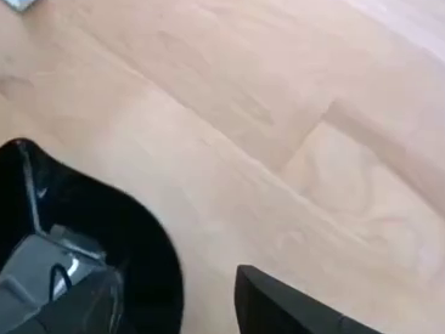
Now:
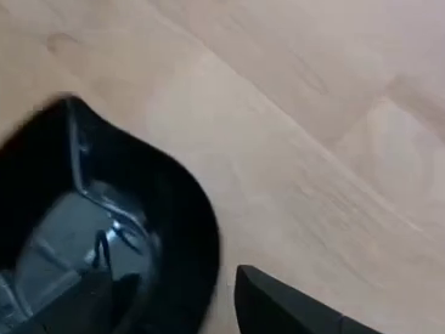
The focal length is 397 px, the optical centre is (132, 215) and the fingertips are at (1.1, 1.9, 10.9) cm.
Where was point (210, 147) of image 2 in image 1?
[165, 180]
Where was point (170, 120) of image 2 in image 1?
[124, 157]
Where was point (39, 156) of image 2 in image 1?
out of view
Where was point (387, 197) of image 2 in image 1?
[334, 215]
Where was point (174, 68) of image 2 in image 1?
[125, 105]
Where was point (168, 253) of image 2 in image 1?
[130, 288]
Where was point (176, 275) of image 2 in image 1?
[141, 310]
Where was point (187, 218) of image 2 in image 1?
[147, 252]
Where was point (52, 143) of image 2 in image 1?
[9, 186]
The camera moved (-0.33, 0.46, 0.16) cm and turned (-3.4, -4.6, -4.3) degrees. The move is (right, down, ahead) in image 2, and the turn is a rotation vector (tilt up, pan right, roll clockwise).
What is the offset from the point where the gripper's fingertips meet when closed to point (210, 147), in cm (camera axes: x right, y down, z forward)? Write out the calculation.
In image 1: (165, 180)
Lens distortion: small
Without the rotation = (165, 180) rotated by (3.4, 4.6, 4.3) degrees = (201, 159)
Parallax in y = 159 - 147 = 12 px
Pixels from centre = 159 - 215 = -56 px
Depth = (focal length * move down - pixels from centre * move ahead) / parallax = (397 * 0.46 - (-56) * 0.16) / 12 = (182.62 - (-8.96)) / 12 = 191.58 / 12 = 16.0 cm
Right of the camera = (x - centre x) * depth / focal length = (210 - 132) * 16.0 / 397 = 3.1 cm
Down from the camera = (y - centre y) * depth / focal length = (147 - 215) * 16.0 / 397 = -2.7 cm
Offset = (right, down, depth) - fingertips = (3.1, -2.7, 16.0) - (1.1, 1.9, 10.9) = (2.0, -4.6, 5.1) cm
Would closing now pinch that exact spot? no
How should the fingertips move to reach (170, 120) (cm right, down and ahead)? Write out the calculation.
In image 1: (124, 157)
Lens distortion: small
Without the rotation = (124, 157) rotated by (3.4, 4.6, 4.3) degrees = (161, 133)
Parallax in y = 133 - 120 = 13 px
Pixels from centre = 133 - 215 = -82 px
Depth = (focal length * move down - pixels from centre * move ahead) / parallax = (397 * 0.46 - (-82) * 0.16) / 13 = (182.62 - (-13.12)) / 13 = 195.74 / 13 = 15.1 cm
Right of the camera = (x - centre x) * depth / focal length = (170 - 132) * 15.1 / 397 = 1.4 cm
Down from the camera = (y - centre y) * depth / focal length = (120 - 215) * 15.1 / 397 = -3.6 cm
Offset = (right, down, depth) - fingertips = (1.4, -3.6, 15.1) - (1.1, 1.9, 10.9) = (0.3, -5.5, 4.2) cm
Would closing now pinch that exact spot? no
